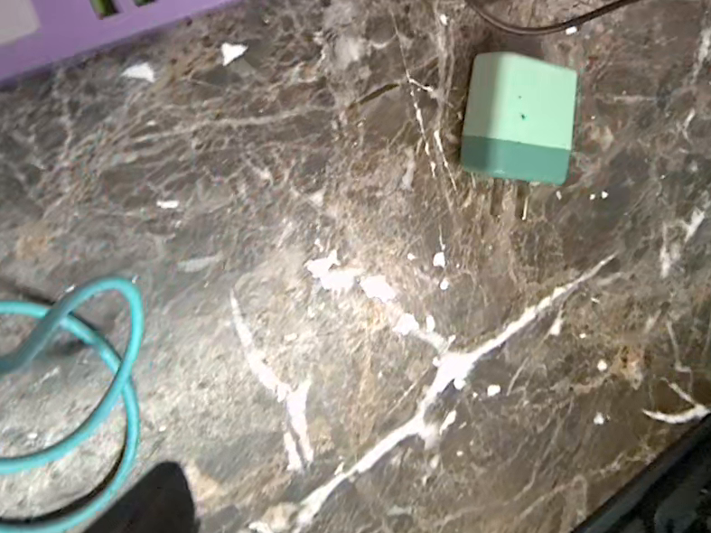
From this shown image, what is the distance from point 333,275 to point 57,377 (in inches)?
3.52

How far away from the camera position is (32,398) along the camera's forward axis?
0.21 m

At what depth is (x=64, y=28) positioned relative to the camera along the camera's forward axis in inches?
6.38

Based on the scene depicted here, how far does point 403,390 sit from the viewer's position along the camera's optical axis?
263 mm

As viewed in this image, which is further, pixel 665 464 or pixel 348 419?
pixel 665 464

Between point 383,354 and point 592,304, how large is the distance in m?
0.11

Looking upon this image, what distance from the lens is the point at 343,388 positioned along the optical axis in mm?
252

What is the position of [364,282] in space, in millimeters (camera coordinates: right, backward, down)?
(5, -245, 4)

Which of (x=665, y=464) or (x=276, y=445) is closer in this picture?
(x=276, y=445)

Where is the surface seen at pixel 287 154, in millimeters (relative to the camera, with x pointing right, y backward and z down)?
(-23, -222, -39)

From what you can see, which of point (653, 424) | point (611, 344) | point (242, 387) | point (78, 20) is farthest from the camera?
point (653, 424)

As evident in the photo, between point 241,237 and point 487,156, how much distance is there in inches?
3.69

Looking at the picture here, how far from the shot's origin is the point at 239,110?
21.2 centimetres

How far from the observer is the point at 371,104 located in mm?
229

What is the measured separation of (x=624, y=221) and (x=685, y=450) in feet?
0.46

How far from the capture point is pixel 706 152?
1.005ft

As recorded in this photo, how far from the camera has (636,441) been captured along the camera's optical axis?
328 mm

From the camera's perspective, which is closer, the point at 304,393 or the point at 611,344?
the point at 304,393

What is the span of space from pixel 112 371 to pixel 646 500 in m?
0.28

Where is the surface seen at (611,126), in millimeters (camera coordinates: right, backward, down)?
(125, -277, -63)

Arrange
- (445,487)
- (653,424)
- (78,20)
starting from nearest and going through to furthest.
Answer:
(78,20) → (445,487) → (653,424)

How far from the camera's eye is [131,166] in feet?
0.67

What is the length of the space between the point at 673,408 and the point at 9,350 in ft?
1.02
